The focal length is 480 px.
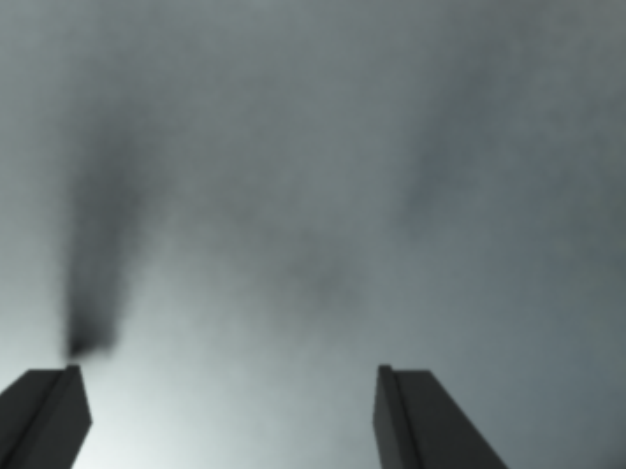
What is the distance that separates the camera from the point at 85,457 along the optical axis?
9.6 cm

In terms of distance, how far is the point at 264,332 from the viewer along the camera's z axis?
3.96 inches

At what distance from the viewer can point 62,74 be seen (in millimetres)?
80

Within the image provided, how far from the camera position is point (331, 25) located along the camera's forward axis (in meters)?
0.091

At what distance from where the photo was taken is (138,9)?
0.081m

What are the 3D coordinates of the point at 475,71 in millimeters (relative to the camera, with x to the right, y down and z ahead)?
(33, -34, 101)

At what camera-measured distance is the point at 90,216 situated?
0.283 ft

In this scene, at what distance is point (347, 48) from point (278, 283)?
4.8 centimetres

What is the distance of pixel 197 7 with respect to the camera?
0.275 ft

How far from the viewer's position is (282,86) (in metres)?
0.091

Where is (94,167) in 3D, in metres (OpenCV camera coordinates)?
(-0.039, -0.012, 0.085)

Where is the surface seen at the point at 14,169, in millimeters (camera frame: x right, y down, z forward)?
(-52, -11, 81)

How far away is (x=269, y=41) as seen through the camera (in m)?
0.088
